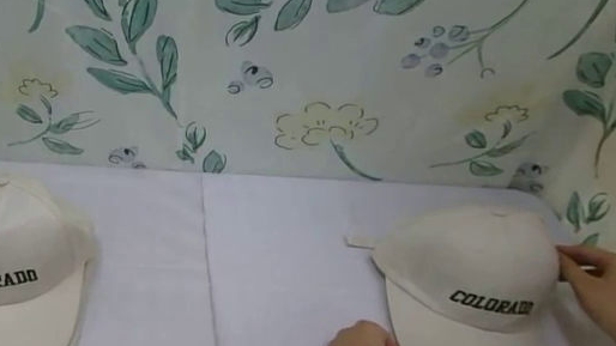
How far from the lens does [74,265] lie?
0.563 meters

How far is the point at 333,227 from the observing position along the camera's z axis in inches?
31.36

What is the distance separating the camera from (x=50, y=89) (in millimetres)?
634

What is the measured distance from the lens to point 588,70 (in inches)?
31.59

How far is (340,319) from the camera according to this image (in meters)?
0.691

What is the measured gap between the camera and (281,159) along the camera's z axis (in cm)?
81.5

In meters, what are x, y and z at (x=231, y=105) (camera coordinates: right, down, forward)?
(-0.096, -0.096, 0.719)

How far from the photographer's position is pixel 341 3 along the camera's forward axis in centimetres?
63.4

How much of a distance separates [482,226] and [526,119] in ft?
0.682

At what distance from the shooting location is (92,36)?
23.26 inches

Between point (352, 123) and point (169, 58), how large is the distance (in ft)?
0.869

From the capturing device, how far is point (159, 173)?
783 mm

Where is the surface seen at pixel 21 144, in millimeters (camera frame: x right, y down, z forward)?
(-382, -41, 699)

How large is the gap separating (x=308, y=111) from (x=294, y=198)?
0.149 metres

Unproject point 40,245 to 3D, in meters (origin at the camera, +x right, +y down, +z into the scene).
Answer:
(-0.256, 0.081, 0.511)
